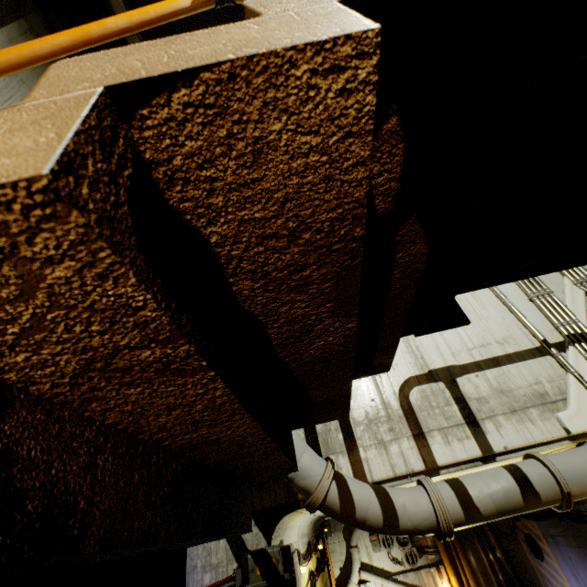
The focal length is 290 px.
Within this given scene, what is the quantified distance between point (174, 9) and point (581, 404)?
256 inches

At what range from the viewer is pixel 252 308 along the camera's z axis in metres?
0.86

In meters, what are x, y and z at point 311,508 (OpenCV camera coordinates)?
(0.21, 2.58, 3.53)

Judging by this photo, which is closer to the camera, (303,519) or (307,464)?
(307,464)

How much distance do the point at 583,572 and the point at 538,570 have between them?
9.83ft

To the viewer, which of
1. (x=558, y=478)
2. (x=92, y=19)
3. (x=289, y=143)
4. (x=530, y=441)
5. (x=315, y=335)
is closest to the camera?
(x=289, y=143)

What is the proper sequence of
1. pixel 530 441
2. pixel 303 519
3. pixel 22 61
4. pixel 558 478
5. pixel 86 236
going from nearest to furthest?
pixel 86 236 < pixel 22 61 < pixel 558 478 < pixel 530 441 < pixel 303 519

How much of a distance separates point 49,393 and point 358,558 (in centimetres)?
2217

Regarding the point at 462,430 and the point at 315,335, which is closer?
the point at 315,335

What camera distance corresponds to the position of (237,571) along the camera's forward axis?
362 centimetres

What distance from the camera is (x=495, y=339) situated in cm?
527

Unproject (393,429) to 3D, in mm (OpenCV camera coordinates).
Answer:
(1572, 2132, 4594)

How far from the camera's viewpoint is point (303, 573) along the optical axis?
6.20 meters

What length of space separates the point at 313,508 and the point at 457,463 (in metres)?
2.31

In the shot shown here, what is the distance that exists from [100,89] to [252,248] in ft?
1.22

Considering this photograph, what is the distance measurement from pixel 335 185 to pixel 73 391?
0.65 meters

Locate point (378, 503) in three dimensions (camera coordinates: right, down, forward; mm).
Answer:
(1027, 2537, 3553)

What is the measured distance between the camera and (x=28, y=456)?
20.2 inches

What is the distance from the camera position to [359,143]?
542mm

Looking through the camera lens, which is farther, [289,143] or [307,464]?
[307,464]

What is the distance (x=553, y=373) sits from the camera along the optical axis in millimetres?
4797

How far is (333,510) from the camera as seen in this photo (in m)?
3.53

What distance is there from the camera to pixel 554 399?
4.57 m
